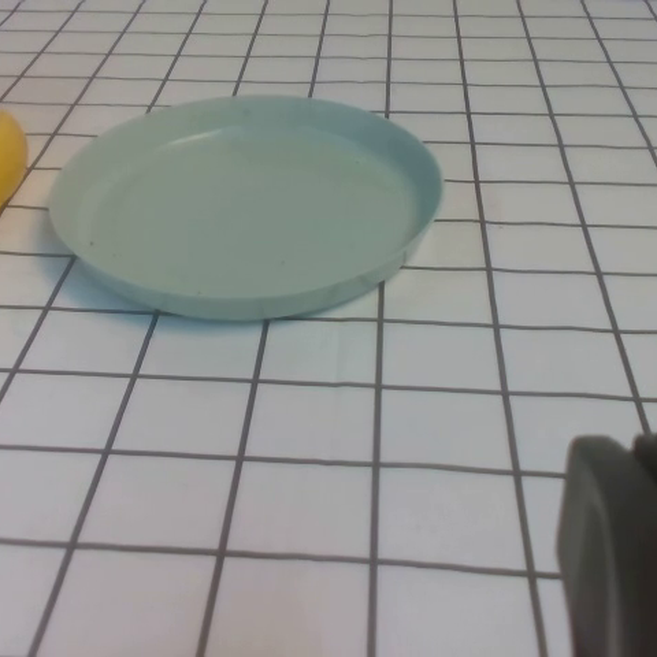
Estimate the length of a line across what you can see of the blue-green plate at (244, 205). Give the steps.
Actual size ≈ 18.9 cm
Opposite edges: (52, 225), (442, 191)
Size in pixels = √((442 − 52)² + (225 − 191)²) = 391 px
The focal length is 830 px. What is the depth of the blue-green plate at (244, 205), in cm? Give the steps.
Depth = focal length × actual size / size in pixels = 830 × 18.9 / 391 = 40.1 cm
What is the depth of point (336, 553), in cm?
27.3
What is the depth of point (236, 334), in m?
0.356
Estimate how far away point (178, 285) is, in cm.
37.6
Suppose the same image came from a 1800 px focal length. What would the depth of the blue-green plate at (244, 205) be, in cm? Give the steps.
Depth = focal length × actual size / size in pixels = 1800 × 18.9 / 391 = 87.0 cm
